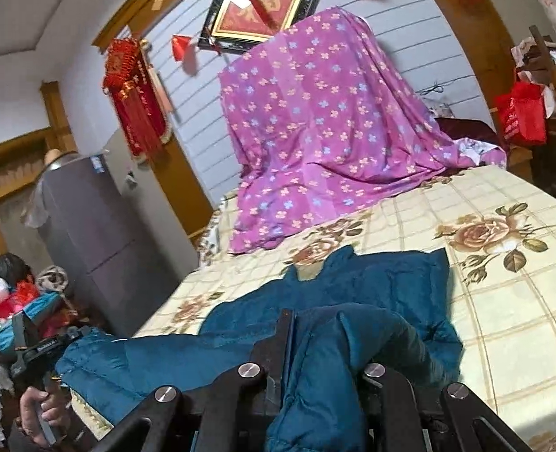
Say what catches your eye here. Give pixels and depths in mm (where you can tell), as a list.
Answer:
- rose-print bedsheet [545, 287]
- red bag [521, 114]: 753 mm

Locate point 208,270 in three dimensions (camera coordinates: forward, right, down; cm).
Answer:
(126.4, -33.4, 20.6)

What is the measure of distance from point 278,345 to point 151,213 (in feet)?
7.200

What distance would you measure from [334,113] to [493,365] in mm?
1235

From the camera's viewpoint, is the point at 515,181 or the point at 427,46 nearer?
the point at 515,181

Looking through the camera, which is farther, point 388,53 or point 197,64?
point 197,64

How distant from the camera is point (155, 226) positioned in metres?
2.057

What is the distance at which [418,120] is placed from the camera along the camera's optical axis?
103.6 cm

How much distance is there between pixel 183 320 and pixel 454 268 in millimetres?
834

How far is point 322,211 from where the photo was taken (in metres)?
1.203

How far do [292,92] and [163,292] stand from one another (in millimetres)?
1553

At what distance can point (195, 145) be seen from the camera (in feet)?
5.578

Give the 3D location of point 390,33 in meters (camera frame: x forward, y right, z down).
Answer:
(1.073, 0.545, -1.018)

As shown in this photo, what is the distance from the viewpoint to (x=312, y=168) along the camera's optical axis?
130.3cm

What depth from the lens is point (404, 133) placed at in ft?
3.561

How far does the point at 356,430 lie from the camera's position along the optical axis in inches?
2.36

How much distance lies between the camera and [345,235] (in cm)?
86.1

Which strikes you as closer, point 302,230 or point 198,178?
point 302,230
